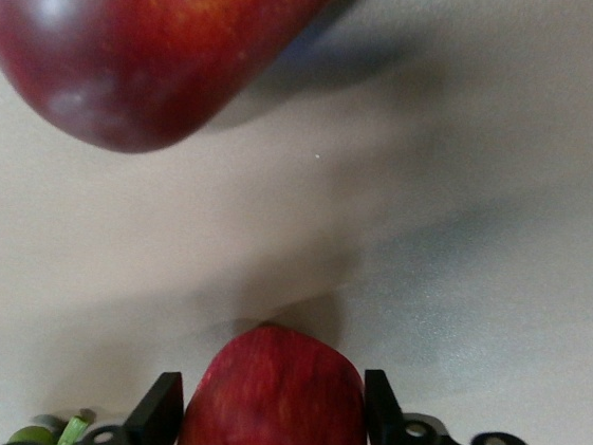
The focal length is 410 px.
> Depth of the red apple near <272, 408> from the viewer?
Somewhere near 12.6 cm.
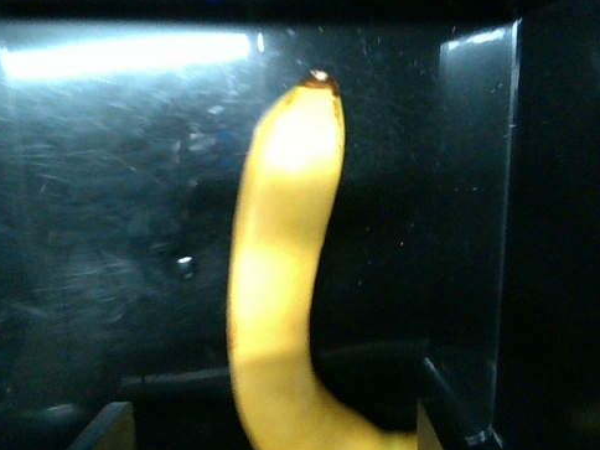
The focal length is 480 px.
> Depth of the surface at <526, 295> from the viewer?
Somewhere near 21.9 cm.
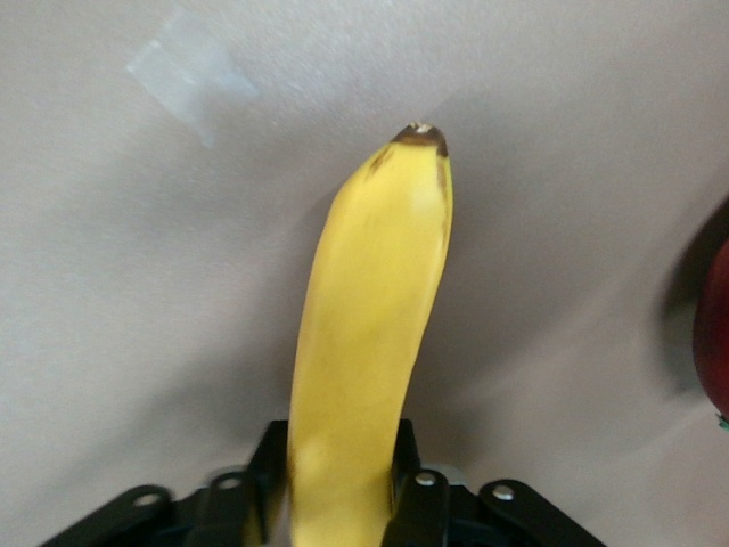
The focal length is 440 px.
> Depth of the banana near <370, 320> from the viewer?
Somewhere near 10.7 cm.
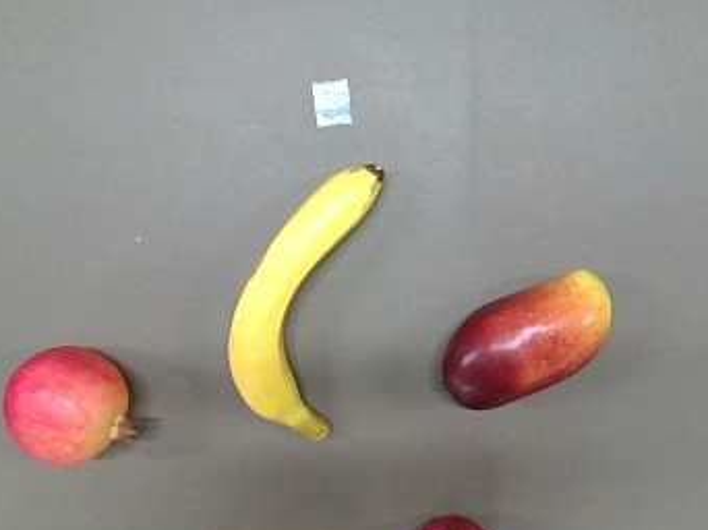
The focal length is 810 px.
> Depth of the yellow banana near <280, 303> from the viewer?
Somewhere near 52.3 cm.
